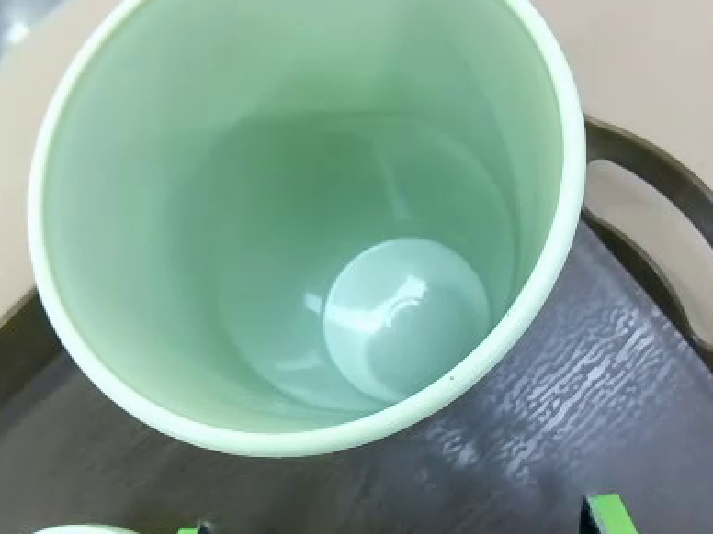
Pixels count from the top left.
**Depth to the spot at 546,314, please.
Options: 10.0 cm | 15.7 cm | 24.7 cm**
24.7 cm

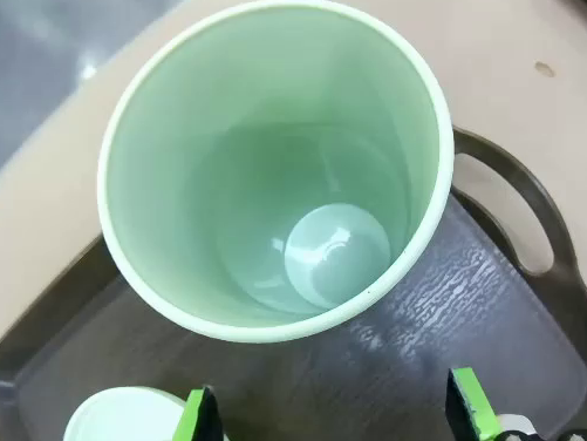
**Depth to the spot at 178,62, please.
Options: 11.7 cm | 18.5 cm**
11.7 cm

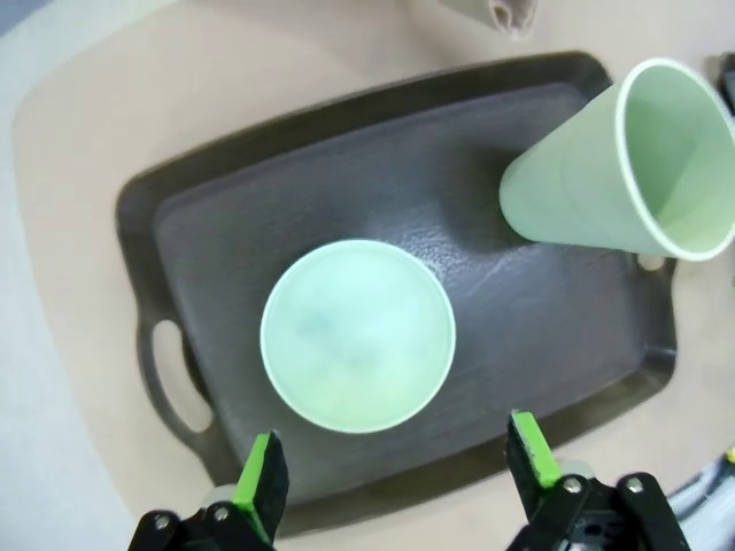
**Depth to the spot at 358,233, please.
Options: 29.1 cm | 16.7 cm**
29.1 cm

